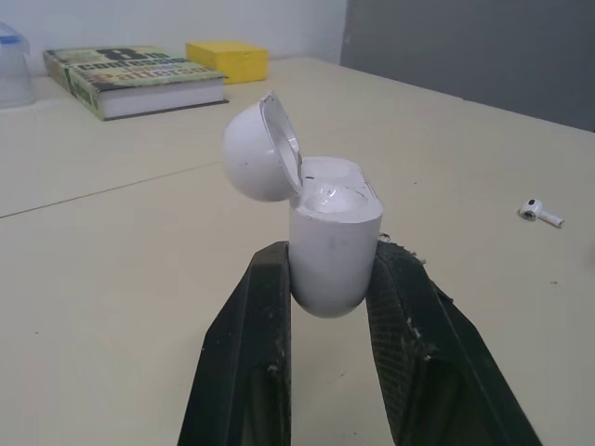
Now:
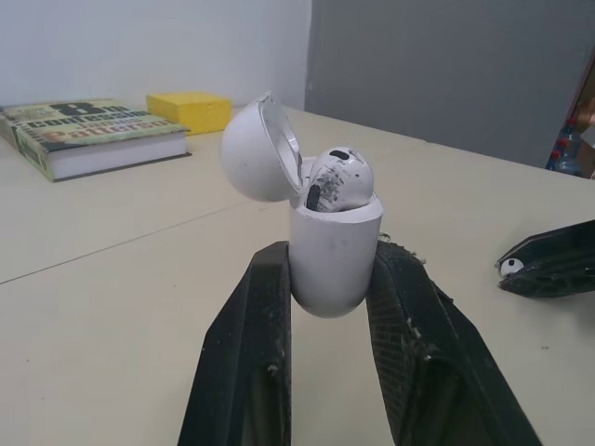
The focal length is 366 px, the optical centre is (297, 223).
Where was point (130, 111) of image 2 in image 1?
[171, 57]
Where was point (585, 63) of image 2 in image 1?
out of view
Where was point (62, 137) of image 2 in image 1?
[111, 79]
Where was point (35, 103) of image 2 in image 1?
[83, 48]
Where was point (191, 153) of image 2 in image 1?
[228, 100]
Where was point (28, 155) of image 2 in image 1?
[79, 95]
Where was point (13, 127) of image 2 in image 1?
[66, 69]
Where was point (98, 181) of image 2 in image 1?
[143, 121]
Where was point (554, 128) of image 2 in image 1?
out of view
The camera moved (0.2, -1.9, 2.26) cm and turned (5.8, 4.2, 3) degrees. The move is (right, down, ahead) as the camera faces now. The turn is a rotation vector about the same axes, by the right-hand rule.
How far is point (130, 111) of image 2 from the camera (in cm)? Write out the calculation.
Match in image 1: (171, 57)
Lens distortion: small
Without the rotation = (171, 57) rotated by (-5.8, -4.2, -3) degrees = (138, 103)
Shift in x = 138 − 130 = 8 px, too small to triangulate
Depth ≈ 54.5 cm
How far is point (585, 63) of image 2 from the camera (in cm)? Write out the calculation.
Match in image 1: out of view, so can't triangulate
Depth ≈ 63.9 cm
